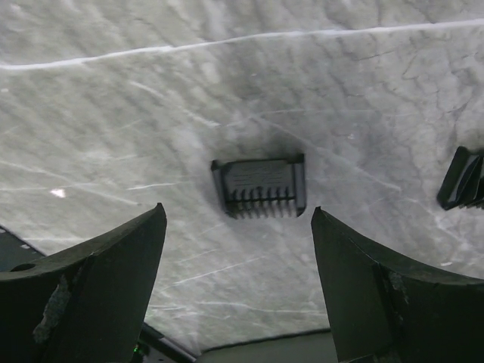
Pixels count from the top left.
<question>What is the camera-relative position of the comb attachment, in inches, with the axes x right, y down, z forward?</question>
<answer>(0.3, 0.1, 6.4)</answer>
